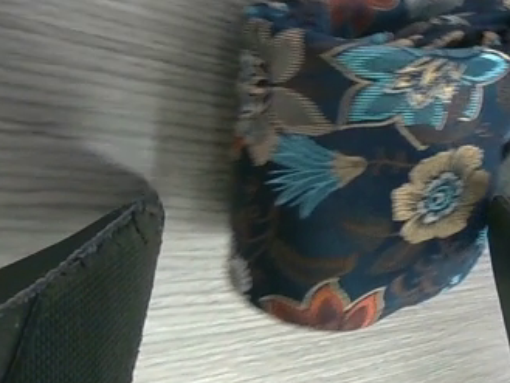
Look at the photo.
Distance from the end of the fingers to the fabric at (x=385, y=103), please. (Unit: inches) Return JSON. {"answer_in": 1.4}
